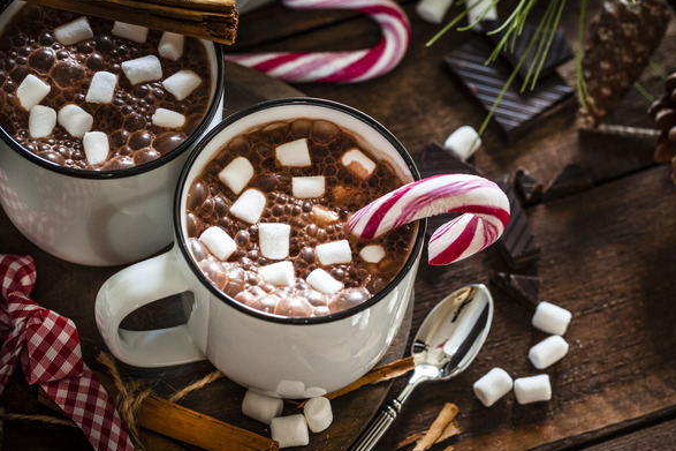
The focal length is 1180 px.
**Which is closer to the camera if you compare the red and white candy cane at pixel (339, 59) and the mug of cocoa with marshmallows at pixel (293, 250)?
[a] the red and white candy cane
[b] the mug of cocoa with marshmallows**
b

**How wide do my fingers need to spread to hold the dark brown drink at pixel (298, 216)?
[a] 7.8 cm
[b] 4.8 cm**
a

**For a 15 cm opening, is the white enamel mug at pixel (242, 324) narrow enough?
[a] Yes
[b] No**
a

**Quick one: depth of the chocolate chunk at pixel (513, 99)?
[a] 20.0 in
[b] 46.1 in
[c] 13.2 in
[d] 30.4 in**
a

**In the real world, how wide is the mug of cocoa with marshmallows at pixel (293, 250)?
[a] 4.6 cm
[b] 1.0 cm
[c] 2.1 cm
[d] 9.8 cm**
d

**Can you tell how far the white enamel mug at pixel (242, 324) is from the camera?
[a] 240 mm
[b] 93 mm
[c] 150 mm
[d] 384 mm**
d

